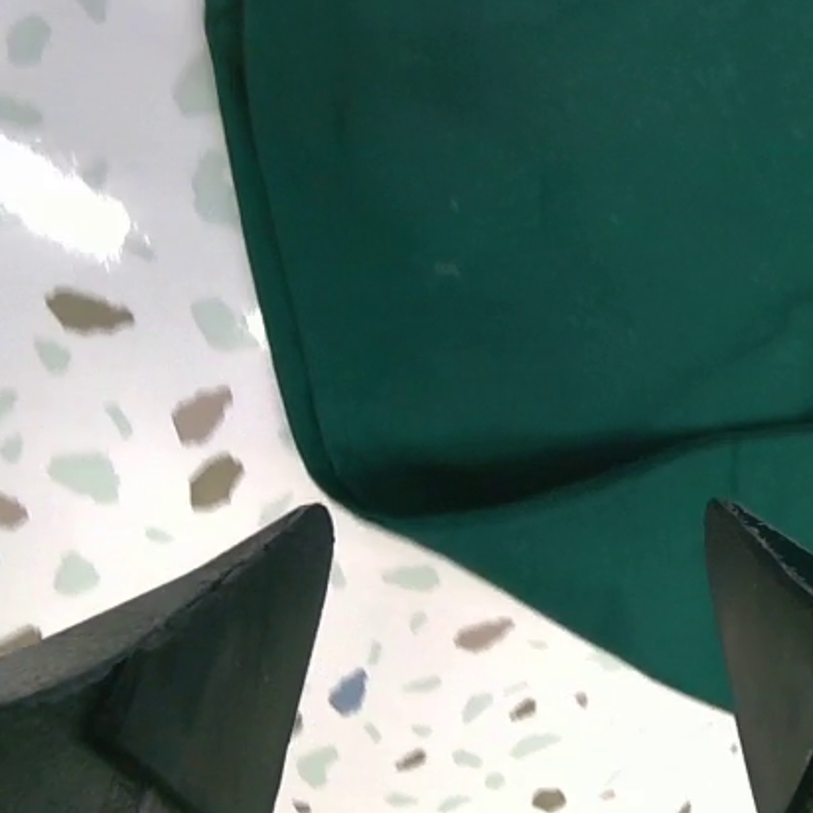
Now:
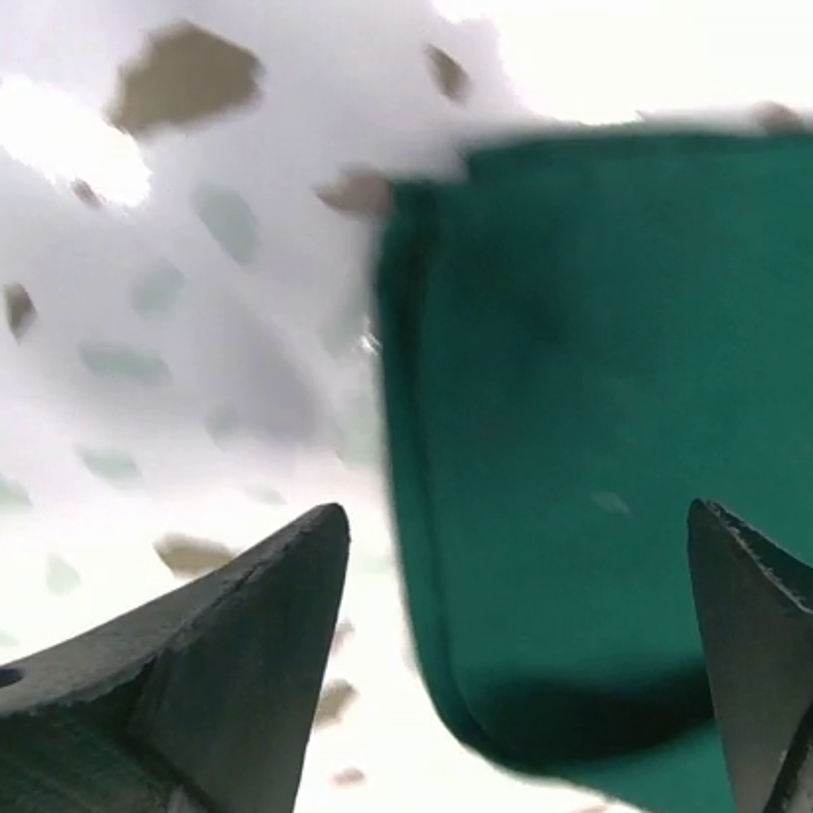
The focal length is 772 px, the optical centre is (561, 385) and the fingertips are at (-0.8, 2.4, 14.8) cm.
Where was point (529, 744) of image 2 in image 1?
[385, 502]
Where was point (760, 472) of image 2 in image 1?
[580, 241]
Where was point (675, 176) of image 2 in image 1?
out of view
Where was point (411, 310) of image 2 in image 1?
[239, 61]
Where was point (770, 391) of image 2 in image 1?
[573, 158]
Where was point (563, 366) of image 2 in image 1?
[381, 125]
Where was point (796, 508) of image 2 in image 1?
[620, 282]
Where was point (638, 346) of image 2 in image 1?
[446, 108]
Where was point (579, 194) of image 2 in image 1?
out of view
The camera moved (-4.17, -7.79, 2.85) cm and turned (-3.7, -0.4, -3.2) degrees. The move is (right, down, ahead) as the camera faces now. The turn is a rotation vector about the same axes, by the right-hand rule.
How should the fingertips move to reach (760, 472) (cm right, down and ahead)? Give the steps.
Same point in image 1: (580, 241)
Lens distortion: small
With the camera's turn undone = (580, 241) rotated by (3.7, 0.4, 3.2) degrees = (595, 190)
Parallax in y = 190 − 472 = -282 px
Pixels from centre = 190 − 385 = -195 px
Depth = (focal length × move down − pixels from centre × move ahead) / parallax = (772 × (-7.79) − (-195) × 2.85) / (-282) = (-6013.88 − (-555.75)) / (-282) = -5458.13 / (-282) = 19.4 cm
Right of the camera = (x − centre x) × depth / focal length = (760 − 561) × 19.4 / 772 = 5.0 cm
Down from the camera = (y − centre y) × depth / focal length = (472 − 385) × 19.4 / 772 = 2.2 cm
Offset = (right, down, depth) − fingertips = (5.0, 2.2, 19.4) − (-0.8, 2.4, 14.8) = (5.8, -0.2, 4.6) cm
Between the fingers? no
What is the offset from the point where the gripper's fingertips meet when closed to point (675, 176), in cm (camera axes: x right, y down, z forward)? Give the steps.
Same point in image 1: out of view, so can't triangulate
Depth by eye ≈ 14.7 cm
Right of the camera = (x − centre x) × depth / focal length = (675 − 561) × 14.7 / 772 = 2.2 cm
Down from the camera = (y − centre y) × depth / focal length = (176 − 385) × 14.7 / 772 = -4.0 cm
Offset = (right, down, depth) − fingertips = (2.2, -4.0, 14.7) − (-0.8, 2.4, 14.8) = (3.0, -6.4, -0.1) cm
Between the fingers? no
